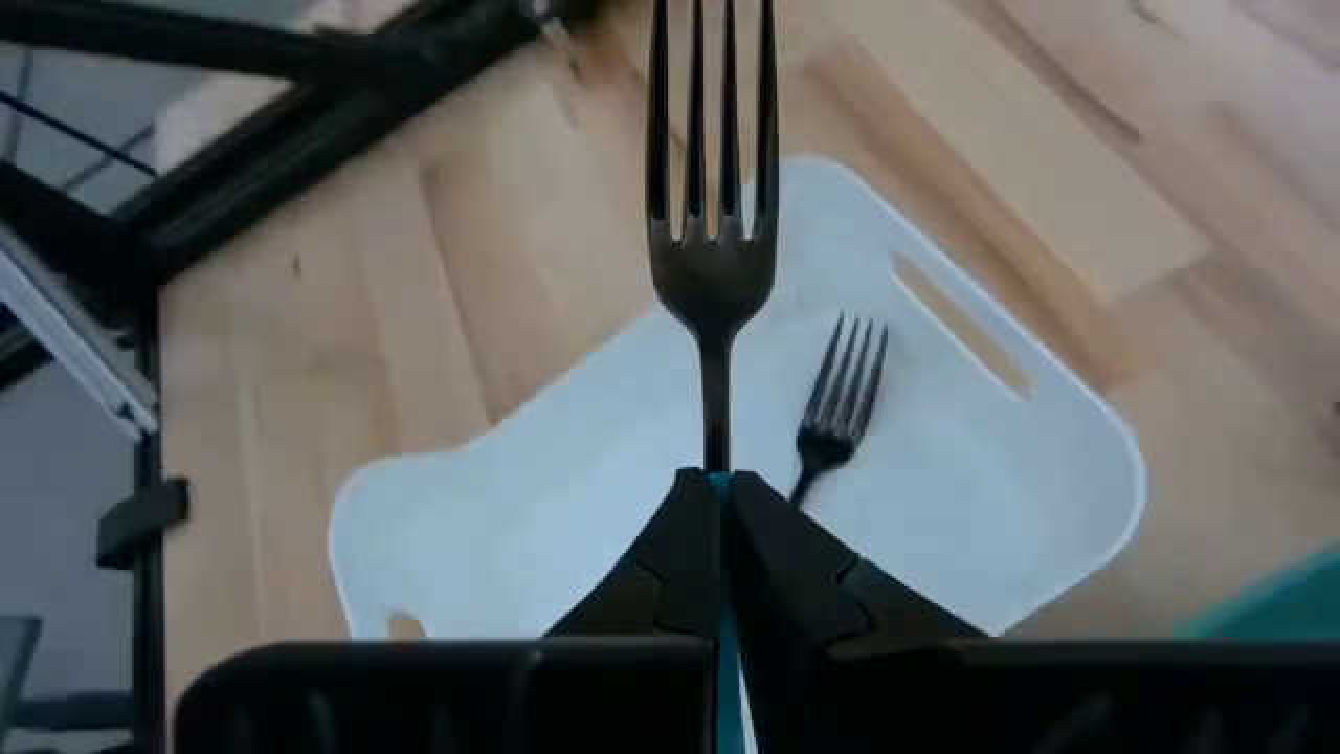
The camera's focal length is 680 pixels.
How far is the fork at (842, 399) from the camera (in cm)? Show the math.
Real size ≈ 6.7 cm
Endpoints: (814, 483), (870, 320)
Apparent size = sqrt((870 - 814)^2 + (483 - 320)^2) = 172 px
Distance from the camera = focal length * real size / apparent size = 680 * 6.7 / 172 = 26.5 cm
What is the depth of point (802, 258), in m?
0.282
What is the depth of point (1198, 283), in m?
0.228
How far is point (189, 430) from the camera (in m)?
0.376
